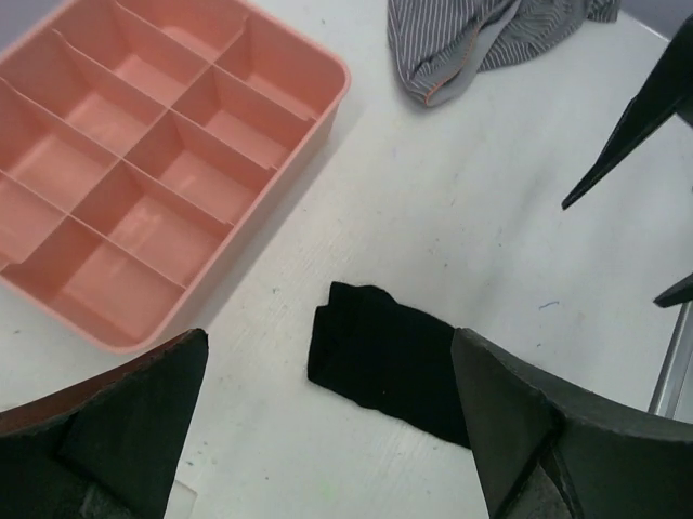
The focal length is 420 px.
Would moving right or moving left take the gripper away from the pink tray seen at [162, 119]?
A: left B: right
B
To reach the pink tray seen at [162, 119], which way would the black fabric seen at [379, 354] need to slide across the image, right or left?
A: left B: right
A
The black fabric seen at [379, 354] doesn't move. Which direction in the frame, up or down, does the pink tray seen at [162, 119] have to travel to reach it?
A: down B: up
A
